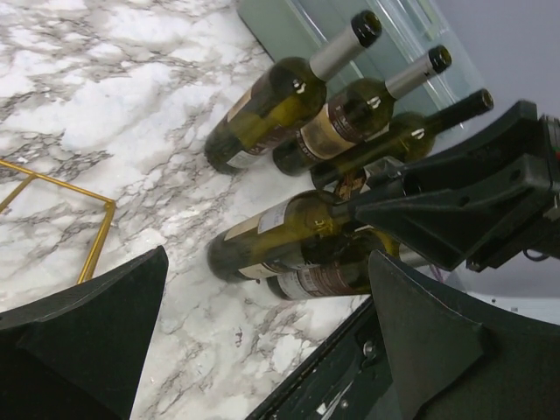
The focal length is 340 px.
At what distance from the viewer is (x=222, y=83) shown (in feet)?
1.814

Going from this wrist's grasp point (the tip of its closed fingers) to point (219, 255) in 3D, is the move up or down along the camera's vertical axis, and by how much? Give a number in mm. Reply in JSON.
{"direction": "down", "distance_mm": 32}

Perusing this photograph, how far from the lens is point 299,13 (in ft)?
1.724

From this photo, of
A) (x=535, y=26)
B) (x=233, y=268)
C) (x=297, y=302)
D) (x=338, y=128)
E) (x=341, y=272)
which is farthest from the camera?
(x=535, y=26)

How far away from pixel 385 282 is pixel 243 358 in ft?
1.256

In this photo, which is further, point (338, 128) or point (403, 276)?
point (338, 128)

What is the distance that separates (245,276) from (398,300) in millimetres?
308

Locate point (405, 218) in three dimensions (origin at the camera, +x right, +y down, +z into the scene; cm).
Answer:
(8.8, 0.3, 24.6)

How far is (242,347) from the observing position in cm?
46.2

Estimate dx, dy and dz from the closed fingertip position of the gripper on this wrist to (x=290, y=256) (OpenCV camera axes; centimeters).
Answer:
(1.4, 2.1, 17.1)

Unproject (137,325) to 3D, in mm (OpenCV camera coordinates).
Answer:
(-51, 39, 119)

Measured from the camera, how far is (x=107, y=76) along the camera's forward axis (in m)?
0.448

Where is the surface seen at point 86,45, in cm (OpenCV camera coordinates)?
(-25.7, -22.0, 44.3)

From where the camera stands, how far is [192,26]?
1.800ft

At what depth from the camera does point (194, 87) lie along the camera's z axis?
52.1cm

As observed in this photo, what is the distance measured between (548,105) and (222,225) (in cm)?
61.7

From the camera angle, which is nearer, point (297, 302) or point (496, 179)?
point (496, 179)

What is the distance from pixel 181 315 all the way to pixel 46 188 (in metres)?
0.212

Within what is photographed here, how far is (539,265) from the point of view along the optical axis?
72.5cm

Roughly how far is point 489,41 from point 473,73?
3.13 inches

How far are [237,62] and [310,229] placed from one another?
1.342 feet

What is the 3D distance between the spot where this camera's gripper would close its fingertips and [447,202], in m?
0.134

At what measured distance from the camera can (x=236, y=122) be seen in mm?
417

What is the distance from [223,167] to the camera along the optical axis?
49.0cm

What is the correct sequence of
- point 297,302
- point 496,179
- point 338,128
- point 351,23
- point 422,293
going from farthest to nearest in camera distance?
point 297,302, point 338,128, point 351,23, point 496,179, point 422,293

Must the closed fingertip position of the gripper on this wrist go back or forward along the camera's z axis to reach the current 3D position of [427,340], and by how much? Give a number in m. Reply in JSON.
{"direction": "back", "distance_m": 0.058}

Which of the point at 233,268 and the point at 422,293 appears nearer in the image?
the point at 422,293
